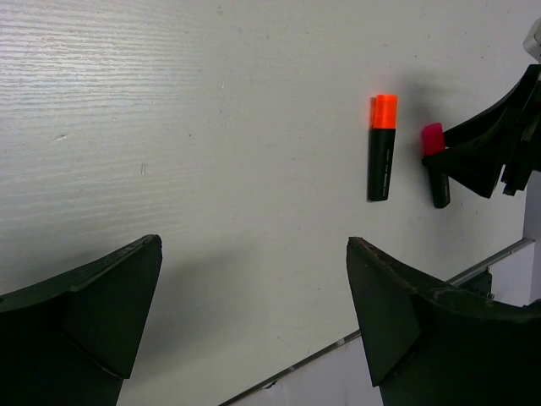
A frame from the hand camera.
(1) Does the orange cap have a width larger than 50 millimetres?
Solution: no
(2) Can you tell how far the orange cap is from the camera? [mm] Reply in plain English.
Solution: 320 millimetres.
